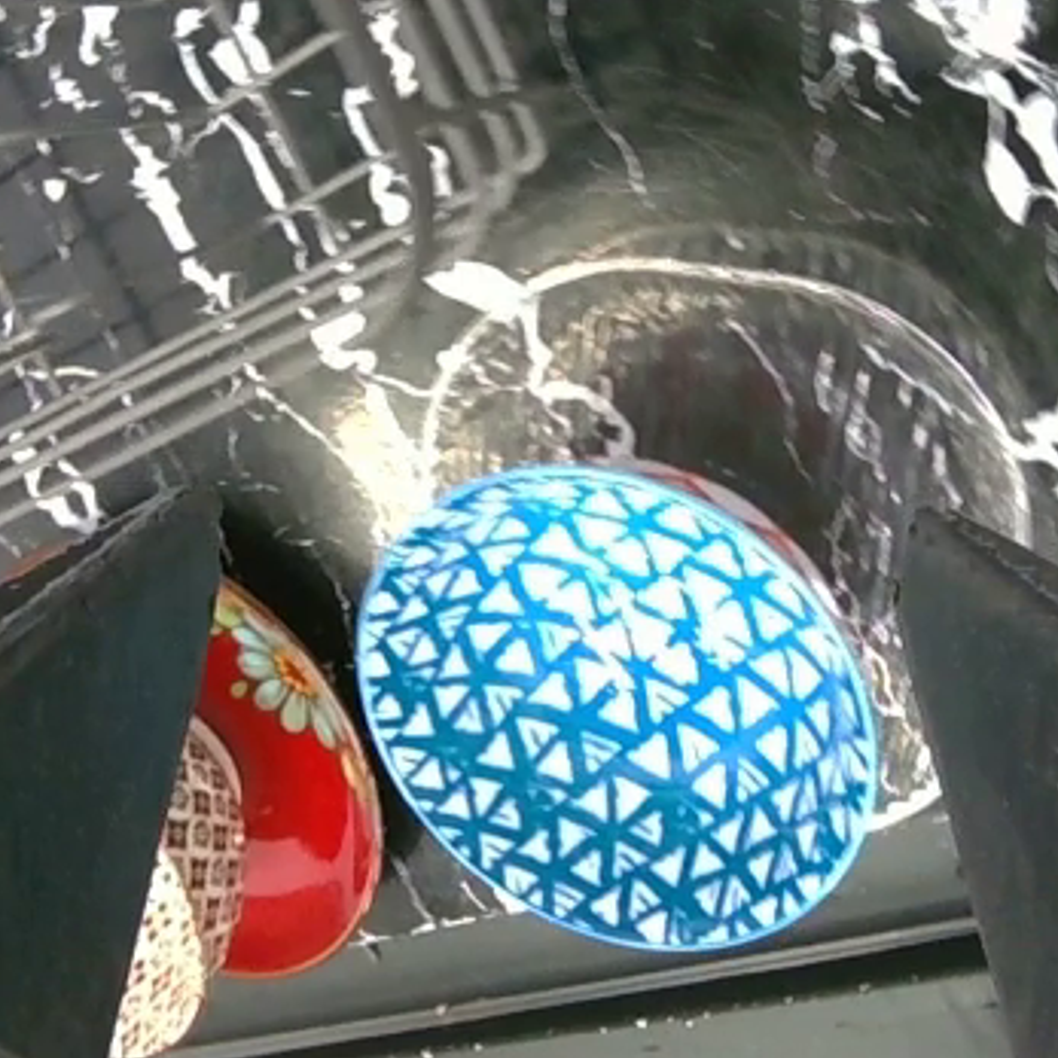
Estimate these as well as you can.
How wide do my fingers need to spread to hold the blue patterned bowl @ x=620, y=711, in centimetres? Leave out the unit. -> 11.5
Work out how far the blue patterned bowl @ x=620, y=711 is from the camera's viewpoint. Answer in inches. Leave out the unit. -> 10.0
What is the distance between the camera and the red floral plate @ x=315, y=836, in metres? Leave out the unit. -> 0.356
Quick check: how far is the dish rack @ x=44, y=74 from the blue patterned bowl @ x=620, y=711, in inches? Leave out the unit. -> 9.4
